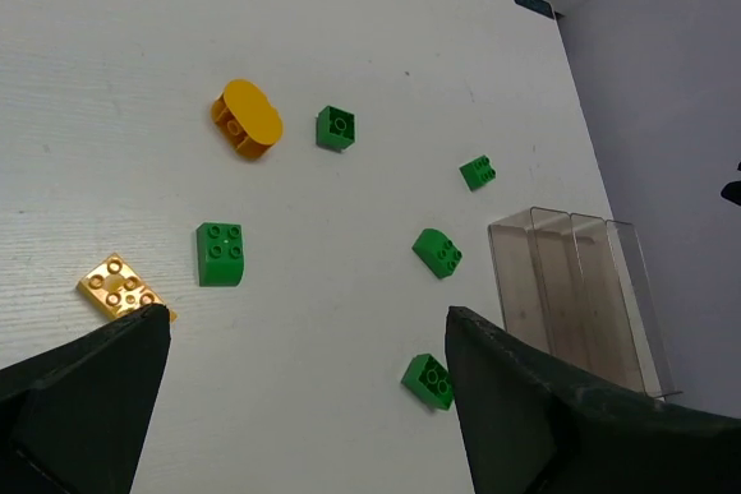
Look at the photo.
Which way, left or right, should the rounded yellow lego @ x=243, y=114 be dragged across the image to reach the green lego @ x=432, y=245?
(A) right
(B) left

A

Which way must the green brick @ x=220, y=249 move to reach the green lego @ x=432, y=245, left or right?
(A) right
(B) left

A

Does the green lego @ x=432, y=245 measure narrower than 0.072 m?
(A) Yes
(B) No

A

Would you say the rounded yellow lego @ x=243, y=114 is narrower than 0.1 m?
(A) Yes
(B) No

A

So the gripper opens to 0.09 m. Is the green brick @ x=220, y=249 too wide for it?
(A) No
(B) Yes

A

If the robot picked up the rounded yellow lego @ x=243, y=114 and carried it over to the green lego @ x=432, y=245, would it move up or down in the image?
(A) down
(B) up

A

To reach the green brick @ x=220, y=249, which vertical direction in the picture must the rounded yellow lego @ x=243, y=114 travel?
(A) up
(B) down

B

